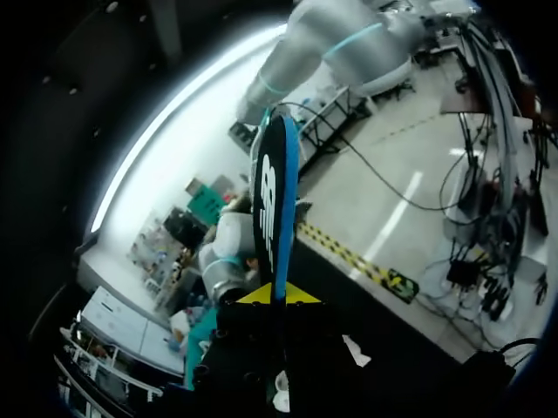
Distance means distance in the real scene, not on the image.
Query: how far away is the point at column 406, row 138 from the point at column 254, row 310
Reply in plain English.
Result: Best guess: 2.53 m.
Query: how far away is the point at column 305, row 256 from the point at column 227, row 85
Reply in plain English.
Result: Best guess: 3.10 m.
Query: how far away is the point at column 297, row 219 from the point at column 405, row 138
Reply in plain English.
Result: Best guess: 1.84 m.
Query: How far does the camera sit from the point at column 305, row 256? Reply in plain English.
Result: About 0.71 m.
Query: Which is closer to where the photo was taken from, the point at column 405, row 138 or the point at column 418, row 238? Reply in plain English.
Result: The point at column 418, row 238 is nearer the lens.
